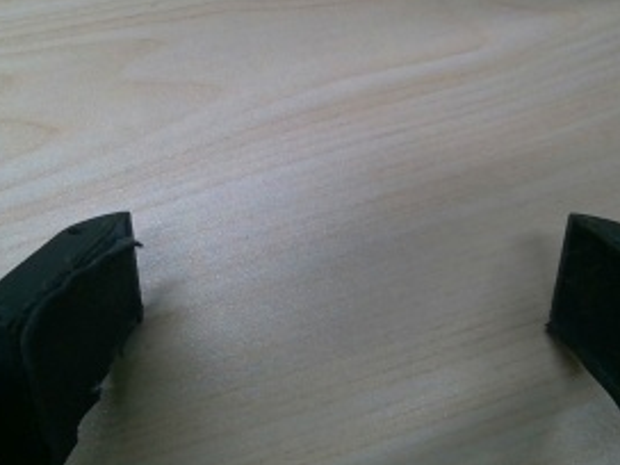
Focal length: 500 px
<question>From this vantage point, how far off is the spot at (162,44)?</question>
<answer>0.139 m</answer>
<question>From this vantage point, how far off is the spot at (126,434)?</question>
<answer>0.097 m</answer>
<question>From this vantage point, how far off is the spot at (518,10)?</question>
<answer>0.145 m</answer>
<question>From this vantage point, how far off is the spot at (379,441)?</question>
<answer>0.097 m</answer>
<question>From this vantage point, how far off is the spot at (101,409)?</question>
<answer>0.099 m</answer>
<question>From this vantage point, how far off is the spot at (26,124)?</question>
<answer>0.127 m</answer>
<question>Range to the spot at (409,1)?</question>
<answer>0.147 m</answer>
